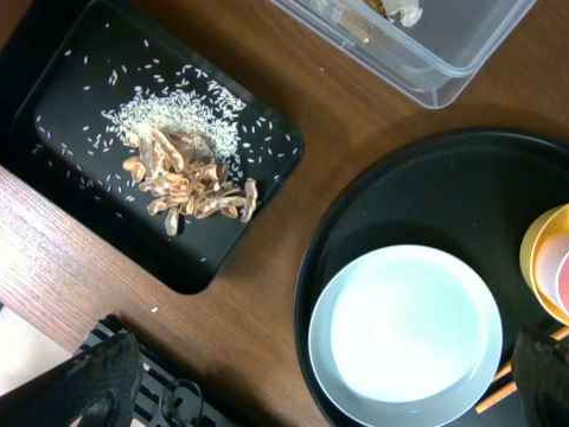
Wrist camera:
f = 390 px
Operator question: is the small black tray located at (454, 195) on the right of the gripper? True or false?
True.
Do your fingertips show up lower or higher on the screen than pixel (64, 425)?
Higher.
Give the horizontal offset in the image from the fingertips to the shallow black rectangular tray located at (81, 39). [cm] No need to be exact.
Left 25 centimetres.
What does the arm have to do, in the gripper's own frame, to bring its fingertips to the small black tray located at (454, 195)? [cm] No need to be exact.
Right 12 centimetres; down 8 centimetres; forward 28 centimetres.
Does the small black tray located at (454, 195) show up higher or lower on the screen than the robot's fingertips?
Higher.
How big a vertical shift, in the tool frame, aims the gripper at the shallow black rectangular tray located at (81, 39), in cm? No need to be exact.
Up 6 centimetres.
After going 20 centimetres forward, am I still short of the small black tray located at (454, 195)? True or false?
True.
